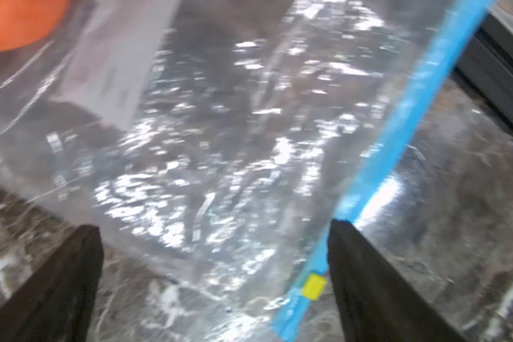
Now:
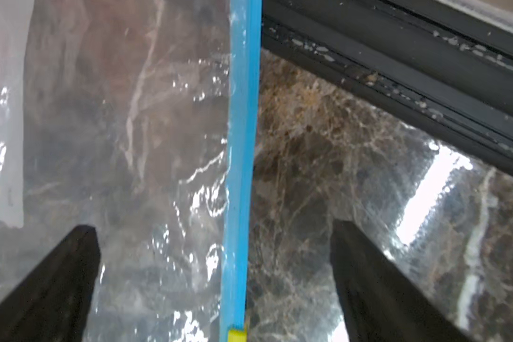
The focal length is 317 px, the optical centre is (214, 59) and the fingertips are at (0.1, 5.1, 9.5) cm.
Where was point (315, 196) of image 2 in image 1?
[420, 183]
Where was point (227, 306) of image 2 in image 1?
[316, 254]
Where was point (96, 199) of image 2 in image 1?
[210, 127]
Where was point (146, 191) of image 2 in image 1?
[264, 133]
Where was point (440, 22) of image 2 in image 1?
out of view
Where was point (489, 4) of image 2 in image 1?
out of view
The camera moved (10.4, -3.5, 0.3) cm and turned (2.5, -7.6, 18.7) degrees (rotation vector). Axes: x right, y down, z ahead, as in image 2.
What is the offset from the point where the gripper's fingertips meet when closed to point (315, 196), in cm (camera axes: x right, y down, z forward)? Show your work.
In image 1: (420, 183)
Lens distortion: small
Corrected for the turn = (420, 183) rotated by (-2.5, 7.6, -18.7) degrees = (526, 124)
Shift in x = 526 - 315 = 211 px
Pixels from centre = 526 - 214 = 312 px
Depth = (focal length * move right - pixels from centre * move ahead) / shift = (317 * 10.4 - 312 * 0.3) / 211 = (3296.8 - 93.6) / 211 = 3203.2 / 211 = 15.2 cm
Right of the camera: about 4.8 cm
Down from the camera: about 6.2 cm
From the fingertips = (right, down, depth) - fingertips = (4.8, 6.2, 15.2) - (0.1, 5.1, 9.5) = (4.7, 1.1, 5.7) cm
Would the fingertips close on that exact spot? no
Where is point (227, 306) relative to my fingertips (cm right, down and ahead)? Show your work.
In image 1: (316, 254)
Lens distortion: small
Corrected for the turn = (316, 254) rotated by (-2.5, 7.6, -18.7) degrees = (434, 233)
Shift in x = 434 - 227 = 207 px
Pixels from centre = 434 - 214 = 220 px
Depth = (focal length * move right - pixels from centre * move ahead) / shift = (317 * 10.4 - 220 * 0.3) / 207 = (3296.8 - 66) / 207 = 3230.8 / 207 = 15.6 cm
Right of the camera: about 0.6 cm
Down from the camera: about 11.4 cm
From the fingertips = (right, down, depth) - fingertips = (0.6, 11.4, 15.6) - (0.1, 5.1, 9.5) = (0.5, 6.3, 6.1) cm
Would the fingertips close on that exact spot? no
